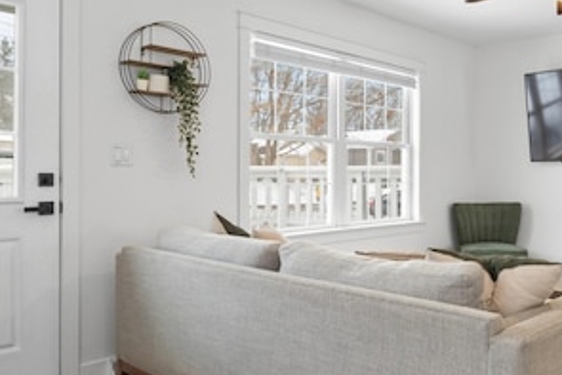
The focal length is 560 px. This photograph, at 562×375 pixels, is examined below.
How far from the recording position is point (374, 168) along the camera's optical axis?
192 inches

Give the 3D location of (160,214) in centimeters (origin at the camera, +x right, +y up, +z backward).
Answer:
(-66, -15, -337)

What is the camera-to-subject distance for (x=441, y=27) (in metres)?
4.99

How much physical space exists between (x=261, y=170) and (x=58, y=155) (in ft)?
4.67

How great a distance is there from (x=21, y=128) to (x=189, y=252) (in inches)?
39.5

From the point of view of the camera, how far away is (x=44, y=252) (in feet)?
9.78

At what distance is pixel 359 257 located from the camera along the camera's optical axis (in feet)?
6.76

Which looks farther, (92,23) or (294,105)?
(294,105)

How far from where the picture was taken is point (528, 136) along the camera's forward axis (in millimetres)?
5231

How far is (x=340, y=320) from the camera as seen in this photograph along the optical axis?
1.82 m

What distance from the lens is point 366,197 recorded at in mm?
4809

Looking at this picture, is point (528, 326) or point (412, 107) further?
point (412, 107)

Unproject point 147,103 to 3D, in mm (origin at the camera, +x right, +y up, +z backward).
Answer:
(-722, 473, -3302)

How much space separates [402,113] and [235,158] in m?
2.05

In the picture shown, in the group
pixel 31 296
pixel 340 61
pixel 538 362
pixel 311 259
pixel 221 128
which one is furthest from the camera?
pixel 340 61

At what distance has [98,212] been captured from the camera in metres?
3.14

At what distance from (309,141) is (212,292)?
2.15 metres

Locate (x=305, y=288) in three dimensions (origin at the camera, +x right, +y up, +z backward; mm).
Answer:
(96, -348, -1959)

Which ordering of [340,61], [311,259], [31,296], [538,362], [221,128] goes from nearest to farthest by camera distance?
[538,362] < [311,259] < [31,296] < [221,128] < [340,61]

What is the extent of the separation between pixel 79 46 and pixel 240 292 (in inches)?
64.8

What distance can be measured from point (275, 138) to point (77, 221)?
4.99 ft

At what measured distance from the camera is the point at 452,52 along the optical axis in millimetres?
5405

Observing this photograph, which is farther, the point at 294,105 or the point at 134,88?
the point at 294,105
